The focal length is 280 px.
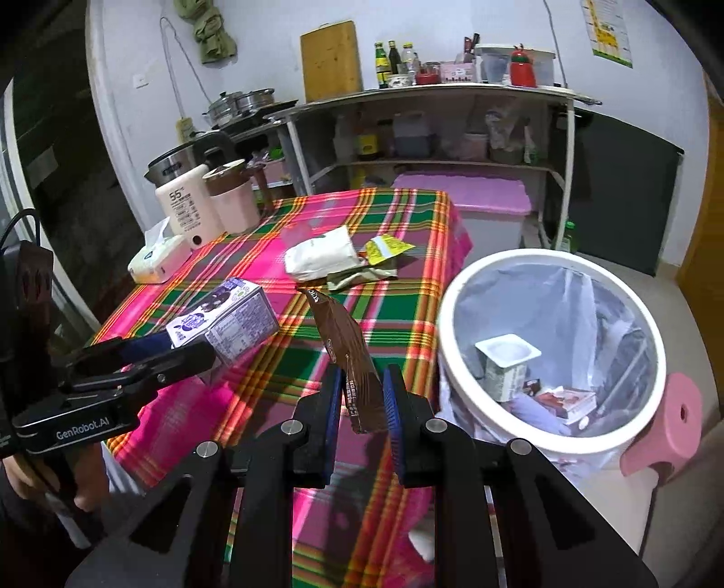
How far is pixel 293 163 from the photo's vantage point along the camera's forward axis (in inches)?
39.18

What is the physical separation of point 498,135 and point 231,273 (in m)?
1.065

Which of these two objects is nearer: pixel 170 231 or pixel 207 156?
pixel 170 231

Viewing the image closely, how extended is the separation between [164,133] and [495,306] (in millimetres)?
1602

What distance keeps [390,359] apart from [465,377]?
64mm

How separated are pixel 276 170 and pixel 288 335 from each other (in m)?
1.012

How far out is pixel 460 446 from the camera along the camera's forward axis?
0.214 feet

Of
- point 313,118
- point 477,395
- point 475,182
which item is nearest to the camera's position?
point 477,395

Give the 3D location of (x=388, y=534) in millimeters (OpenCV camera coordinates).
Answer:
(18, 140, 126)

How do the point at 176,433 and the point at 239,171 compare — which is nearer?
the point at 176,433

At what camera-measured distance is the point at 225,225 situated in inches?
19.29

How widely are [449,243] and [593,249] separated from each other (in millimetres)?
1139

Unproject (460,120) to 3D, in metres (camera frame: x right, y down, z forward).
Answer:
(0.459, -0.835, 1.004)

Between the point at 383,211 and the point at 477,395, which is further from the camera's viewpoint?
the point at 383,211

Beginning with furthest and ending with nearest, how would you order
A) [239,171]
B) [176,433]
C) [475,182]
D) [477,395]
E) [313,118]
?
[313,118]
[475,182]
[239,171]
[176,433]
[477,395]

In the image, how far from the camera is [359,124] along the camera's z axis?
1.070 m

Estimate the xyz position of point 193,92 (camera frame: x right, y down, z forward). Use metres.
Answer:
(-0.936, -1.200, 1.013)

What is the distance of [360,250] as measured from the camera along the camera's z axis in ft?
1.109

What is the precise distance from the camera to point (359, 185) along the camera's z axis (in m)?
1.296

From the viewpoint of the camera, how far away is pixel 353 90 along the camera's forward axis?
39.91 inches

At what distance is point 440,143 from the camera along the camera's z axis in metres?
1.012

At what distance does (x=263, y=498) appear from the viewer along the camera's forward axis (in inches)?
1.92

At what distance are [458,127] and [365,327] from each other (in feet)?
3.948
